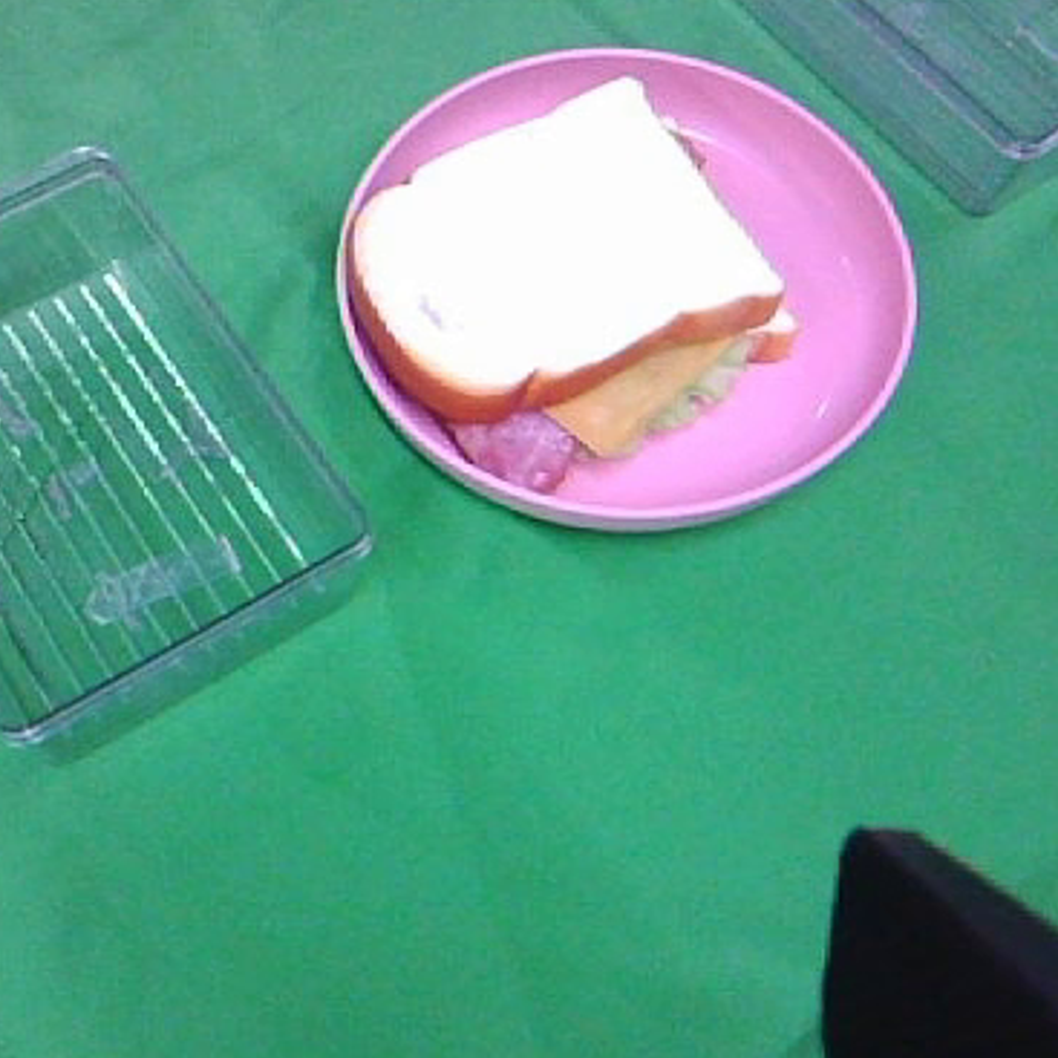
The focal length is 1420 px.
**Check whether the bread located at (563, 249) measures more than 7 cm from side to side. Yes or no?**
Yes.

